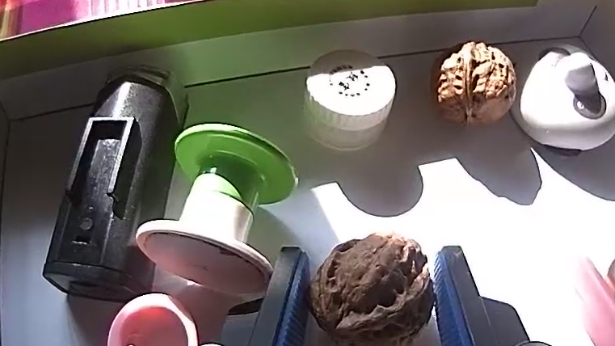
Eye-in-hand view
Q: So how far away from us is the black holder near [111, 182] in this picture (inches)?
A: 4.4 inches
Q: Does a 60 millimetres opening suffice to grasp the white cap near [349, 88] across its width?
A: Yes
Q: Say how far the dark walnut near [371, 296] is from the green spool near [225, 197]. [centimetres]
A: 4.0 centimetres
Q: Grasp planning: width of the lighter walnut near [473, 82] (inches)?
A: 1.0 inches
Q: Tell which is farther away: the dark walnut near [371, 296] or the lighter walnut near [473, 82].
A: The lighter walnut
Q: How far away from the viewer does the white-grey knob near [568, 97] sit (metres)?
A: 0.161 metres
